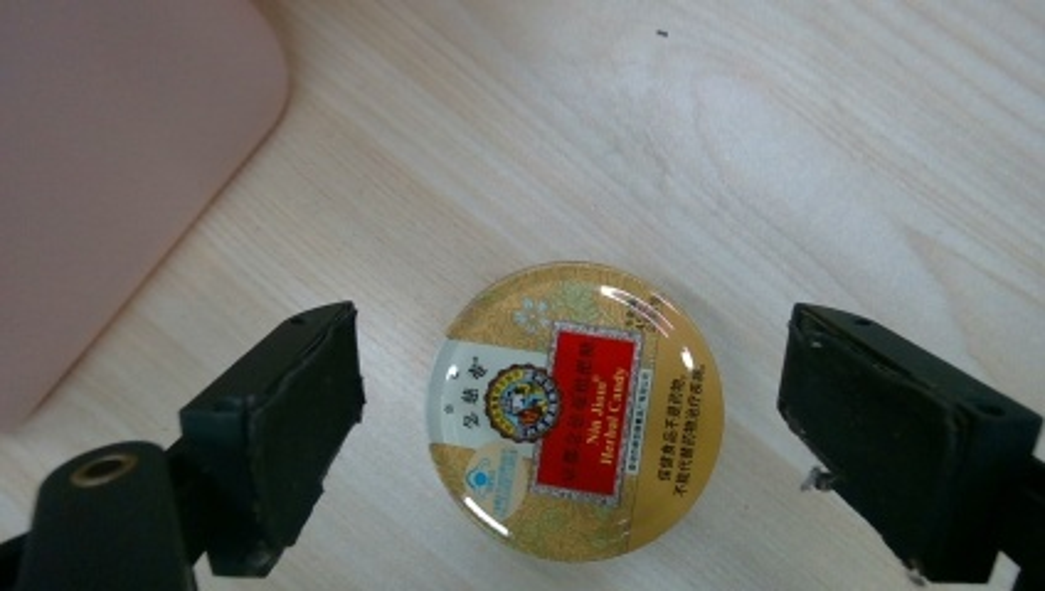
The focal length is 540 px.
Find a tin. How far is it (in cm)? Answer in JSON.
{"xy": [575, 410], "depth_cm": 12.6}
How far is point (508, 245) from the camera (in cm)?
15.0
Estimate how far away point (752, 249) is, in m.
0.15
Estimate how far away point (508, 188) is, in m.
0.15
